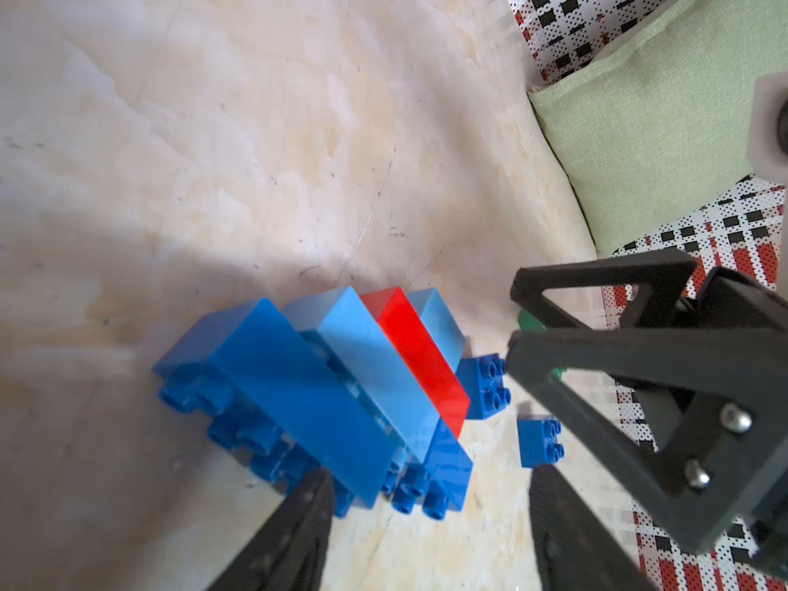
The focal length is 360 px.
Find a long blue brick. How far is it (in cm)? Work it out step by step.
Location: (426, 299)
Edge pixels: (420, 290), (461, 357)
Size in pixels = sqrt((461 - 420)^2 + (357 - 290)^2) = 79 px
Actual size: about 3.4 cm
Distance from the camera = focal length * actual size / size in pixels = 360 * 3.4 / 79 = 15.5 cm
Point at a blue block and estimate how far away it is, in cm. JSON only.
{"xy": [333, 319], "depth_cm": 10.6}
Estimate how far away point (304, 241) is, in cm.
14.2
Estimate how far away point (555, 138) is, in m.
0.512
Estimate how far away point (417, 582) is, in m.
0.160
